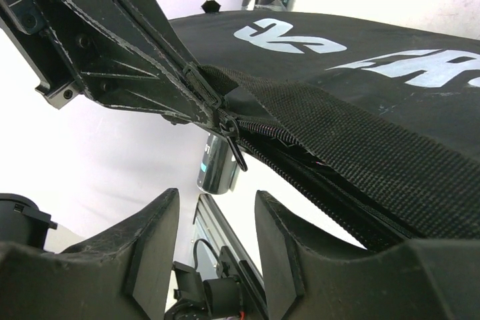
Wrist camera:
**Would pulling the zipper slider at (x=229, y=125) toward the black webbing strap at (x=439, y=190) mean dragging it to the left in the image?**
no

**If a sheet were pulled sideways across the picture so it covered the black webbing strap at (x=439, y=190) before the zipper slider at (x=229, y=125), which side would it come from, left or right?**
right

